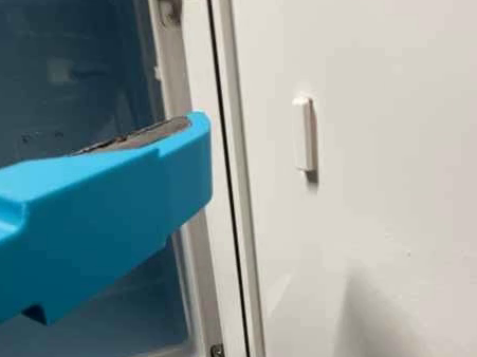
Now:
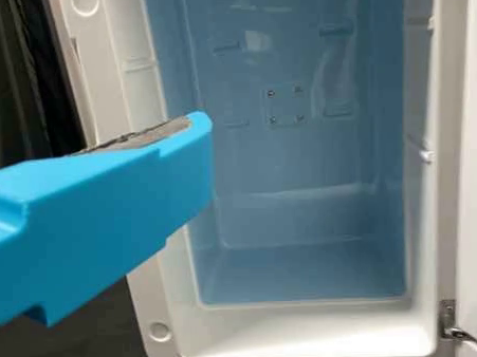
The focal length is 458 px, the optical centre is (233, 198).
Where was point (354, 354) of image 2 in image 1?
out of view
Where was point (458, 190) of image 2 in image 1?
[208, 236]
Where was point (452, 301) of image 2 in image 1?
[220, 346]
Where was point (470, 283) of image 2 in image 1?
[230, 327]
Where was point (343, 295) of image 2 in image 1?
[122, 353]
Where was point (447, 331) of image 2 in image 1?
out of view
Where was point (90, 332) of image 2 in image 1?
out of view
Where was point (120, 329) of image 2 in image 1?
out of view
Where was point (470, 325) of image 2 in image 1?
out of view
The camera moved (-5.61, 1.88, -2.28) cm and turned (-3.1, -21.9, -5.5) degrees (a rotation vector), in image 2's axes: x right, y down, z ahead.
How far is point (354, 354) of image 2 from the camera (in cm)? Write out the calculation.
Same point in image 1: out of view, so can't triangulate
Depth: about 39.7 cm
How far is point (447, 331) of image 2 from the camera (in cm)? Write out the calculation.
Same point in image 1: out of view, so can't triangulate
Depth: about 35.9 cm
